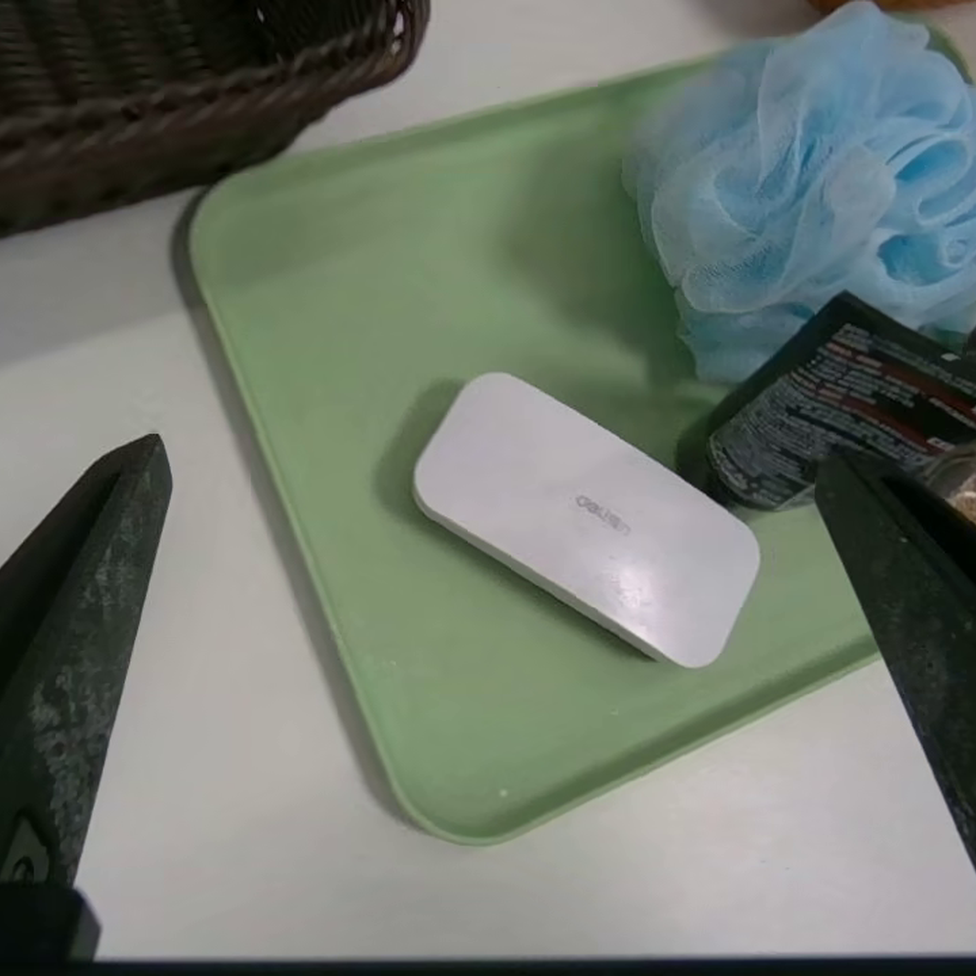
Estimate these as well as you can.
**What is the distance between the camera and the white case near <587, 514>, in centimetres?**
31.2 cm.

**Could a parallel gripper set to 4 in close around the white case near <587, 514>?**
Yes.

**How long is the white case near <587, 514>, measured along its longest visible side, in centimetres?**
12.9 cm.

